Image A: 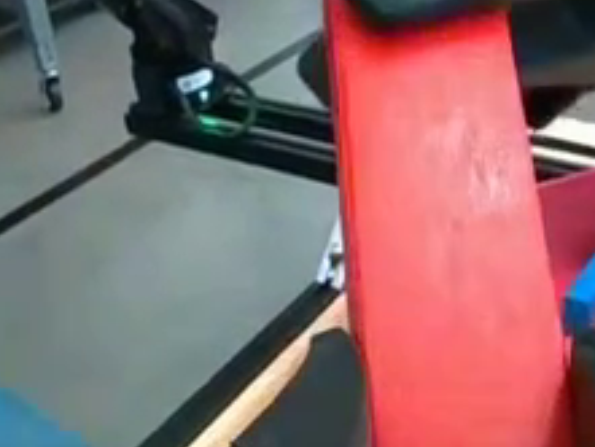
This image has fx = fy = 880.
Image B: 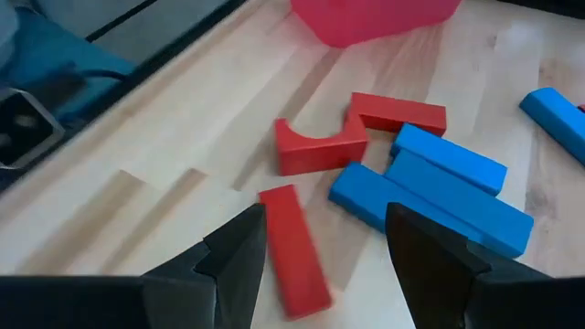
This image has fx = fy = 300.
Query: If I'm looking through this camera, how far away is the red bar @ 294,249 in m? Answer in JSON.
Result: {"answer_m": 0.17}
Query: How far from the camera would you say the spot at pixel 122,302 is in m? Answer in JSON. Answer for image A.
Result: {"answer_m": 1.92}
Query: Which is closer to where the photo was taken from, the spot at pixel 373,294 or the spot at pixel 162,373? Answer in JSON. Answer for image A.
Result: {"answer": "spot at pixel 373,294"}
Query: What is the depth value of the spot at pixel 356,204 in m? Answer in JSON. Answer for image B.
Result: {"answer_m": 0.18}
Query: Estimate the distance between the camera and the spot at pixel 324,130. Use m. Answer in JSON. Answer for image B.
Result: {"answer_m": 0.24}
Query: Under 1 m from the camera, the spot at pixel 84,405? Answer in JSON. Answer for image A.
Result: {"answer": false}
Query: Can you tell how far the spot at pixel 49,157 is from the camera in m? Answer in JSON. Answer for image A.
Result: {"answer_m": 2.58}
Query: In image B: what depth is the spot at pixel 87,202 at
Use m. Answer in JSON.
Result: {"answer_m": 0.20}
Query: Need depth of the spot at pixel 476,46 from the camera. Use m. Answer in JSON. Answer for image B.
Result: {"answer_m": 0.31}
